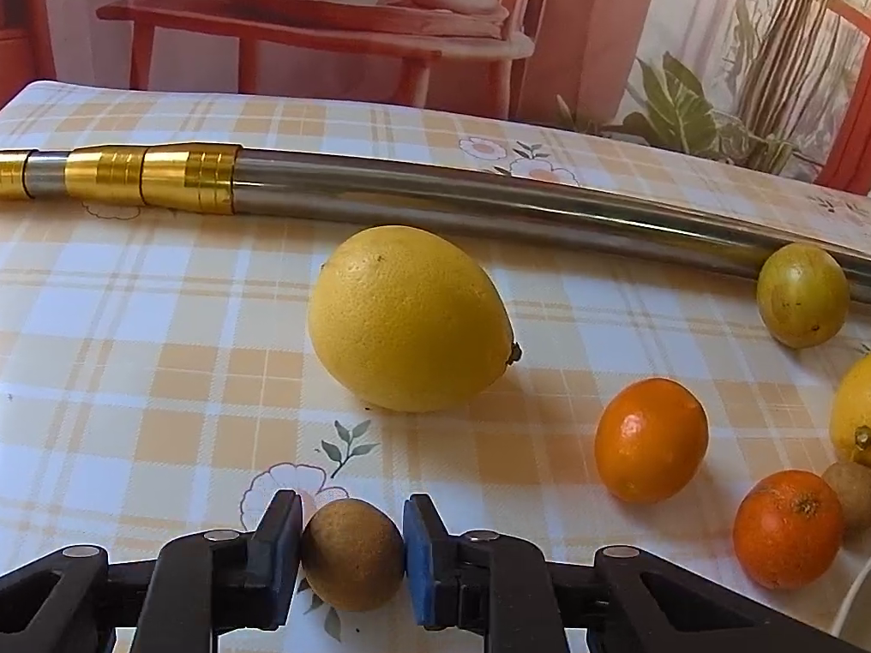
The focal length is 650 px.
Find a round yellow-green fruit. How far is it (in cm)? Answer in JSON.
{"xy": [410, 326], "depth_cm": 17.5}
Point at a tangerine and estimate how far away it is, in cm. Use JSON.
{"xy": [652, 431], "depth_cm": 17.3}
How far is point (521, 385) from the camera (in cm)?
22.2
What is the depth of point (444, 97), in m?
0.654
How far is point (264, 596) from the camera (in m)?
0.099
